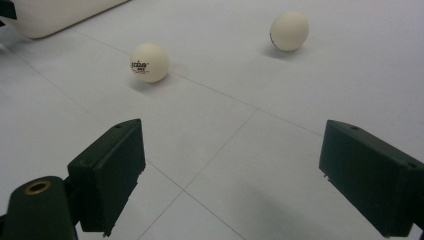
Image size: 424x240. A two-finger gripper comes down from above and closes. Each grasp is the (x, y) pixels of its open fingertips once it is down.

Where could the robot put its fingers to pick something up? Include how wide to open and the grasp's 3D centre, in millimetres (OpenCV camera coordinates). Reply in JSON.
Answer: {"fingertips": [[127, 68], [183, 80]], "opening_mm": 75, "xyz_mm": [-61, -48, 229]}

